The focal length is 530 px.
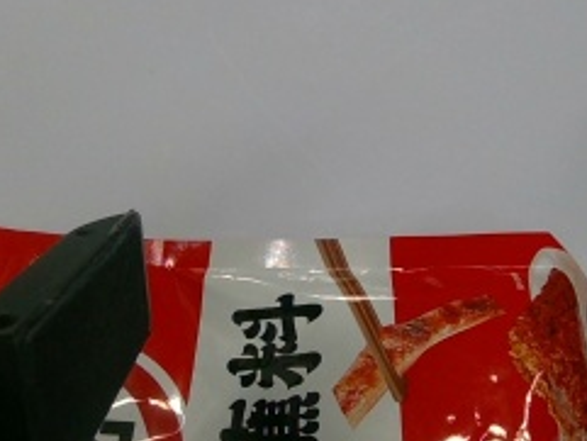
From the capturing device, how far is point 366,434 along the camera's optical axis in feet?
0.426

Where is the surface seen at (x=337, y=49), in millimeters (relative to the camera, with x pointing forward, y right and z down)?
(245, 21, -80)

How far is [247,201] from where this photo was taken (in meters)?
0.195

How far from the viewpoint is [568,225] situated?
0.183m

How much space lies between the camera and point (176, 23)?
26.2 cm

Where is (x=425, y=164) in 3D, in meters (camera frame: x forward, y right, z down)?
(0.202, 0.051, -0.022)

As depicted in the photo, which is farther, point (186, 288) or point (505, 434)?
point (186, 288)

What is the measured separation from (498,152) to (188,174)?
121mm

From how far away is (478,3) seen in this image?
0.264 metres

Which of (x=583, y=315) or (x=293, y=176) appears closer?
(x=583, y=315)

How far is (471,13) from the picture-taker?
0.852ft

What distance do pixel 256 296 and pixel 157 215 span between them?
0.055m

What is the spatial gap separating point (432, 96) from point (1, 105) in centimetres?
18.6

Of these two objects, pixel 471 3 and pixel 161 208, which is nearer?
pixel 161 208

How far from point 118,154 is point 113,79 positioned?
4.8 cm

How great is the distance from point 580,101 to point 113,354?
21.5cm

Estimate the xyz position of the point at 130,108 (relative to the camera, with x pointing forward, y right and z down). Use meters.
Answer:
(0.227, -0.069, -0.048)

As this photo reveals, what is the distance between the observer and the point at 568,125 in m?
0.212

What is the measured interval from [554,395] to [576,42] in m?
0.184

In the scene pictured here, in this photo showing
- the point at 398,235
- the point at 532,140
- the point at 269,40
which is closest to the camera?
the point at 398,235

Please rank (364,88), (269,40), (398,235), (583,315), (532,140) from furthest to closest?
(269,40) > (364,88) > (532,140) > (398,235) > (583,315)

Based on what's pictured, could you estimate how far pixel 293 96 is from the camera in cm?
22.7

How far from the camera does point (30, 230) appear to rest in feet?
0.628
